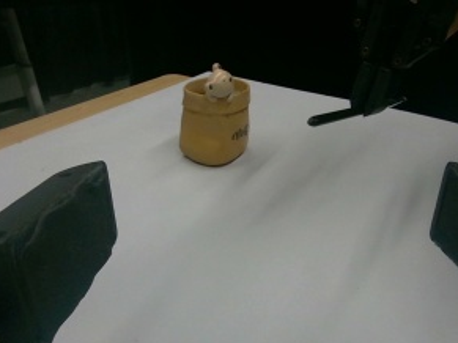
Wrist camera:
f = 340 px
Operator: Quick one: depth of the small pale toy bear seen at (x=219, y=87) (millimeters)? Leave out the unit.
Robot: 331
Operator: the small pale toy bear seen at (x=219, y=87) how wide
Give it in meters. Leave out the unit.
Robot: 0.024
